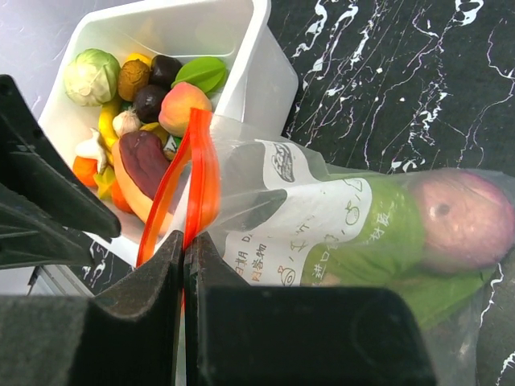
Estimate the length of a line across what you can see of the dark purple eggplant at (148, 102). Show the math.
True size: about 6.0 cm
Edge pixels: (142, 122), (154, 85)
Size in the image = sqrt((154 - 142)^2 + (122 - 85)^2) = 39 px
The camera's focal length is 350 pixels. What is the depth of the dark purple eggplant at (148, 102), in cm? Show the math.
Distance from the camera = focal length * true size / size in the image = 350 * 6.0 / 39 = 53.8 cm
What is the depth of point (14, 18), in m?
0.594
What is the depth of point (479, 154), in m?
0.316
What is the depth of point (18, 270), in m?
0.743
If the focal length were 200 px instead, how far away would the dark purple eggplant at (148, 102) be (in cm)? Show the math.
Distance from the camera = focal length * true size / size in the image = 200 * 6.0 / 39 = 30.8 cm
